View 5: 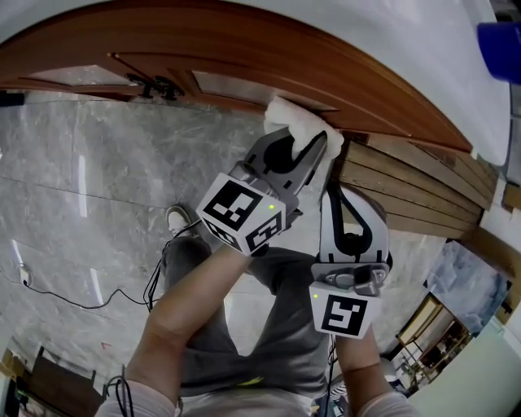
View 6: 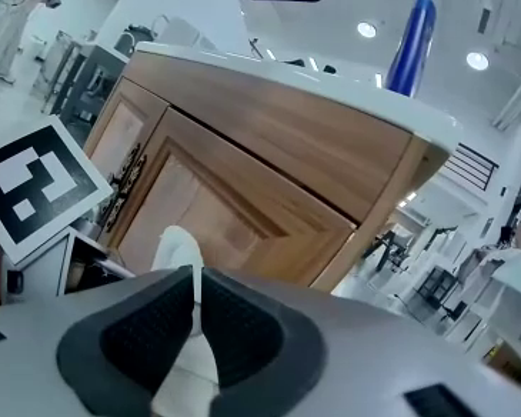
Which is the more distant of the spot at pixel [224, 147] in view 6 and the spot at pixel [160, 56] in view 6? Depth comparison of the spot at pixel [224, 147] in view 6 and the spot at pixel [160, 56] in view 6: the farther is the spot at pixel [160, 56] in view 6.
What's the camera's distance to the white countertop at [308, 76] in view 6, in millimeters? The distance from the camera to the white countertop at [308, 76] in view 6 is 183 mm.
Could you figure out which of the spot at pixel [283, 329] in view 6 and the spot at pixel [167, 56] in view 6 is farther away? Between the spot at pixel [283, 329] in view 6 and the spot at pixel [167, 56] in view 6, the object deeper in the scene is the spot at pixel [167, 56] in view 6.
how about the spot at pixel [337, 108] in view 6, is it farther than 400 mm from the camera No.
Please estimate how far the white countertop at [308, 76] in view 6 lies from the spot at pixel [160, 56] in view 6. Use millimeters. As the crow flies, the white countertop at [308, 76] in view 6 to the spot at pixel [160, 56] in view 6 is 312 mm.
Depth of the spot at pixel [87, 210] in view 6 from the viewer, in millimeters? The range from the camera to the spot at pixel [87, 210] in view 6 is 89 mm.
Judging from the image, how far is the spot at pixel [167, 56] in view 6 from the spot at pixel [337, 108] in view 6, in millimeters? Measured point to point, the spot at pixel [167, 56] in view 6 and the spot at pixel [337, 108] in view 6 are 326 mm apart.
